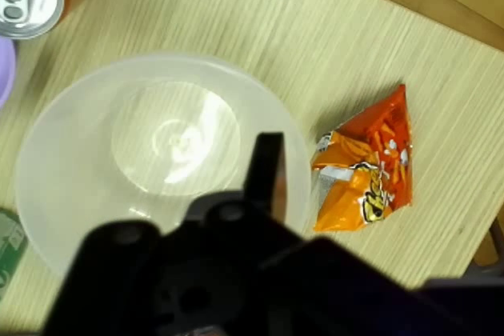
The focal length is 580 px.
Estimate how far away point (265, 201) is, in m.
0.121
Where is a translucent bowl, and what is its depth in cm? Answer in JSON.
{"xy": [138, 144], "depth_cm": 48.5}
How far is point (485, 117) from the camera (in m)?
0.544
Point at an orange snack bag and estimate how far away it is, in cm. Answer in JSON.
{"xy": [362, 158], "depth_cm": 46.8}
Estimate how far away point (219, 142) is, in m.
0.498
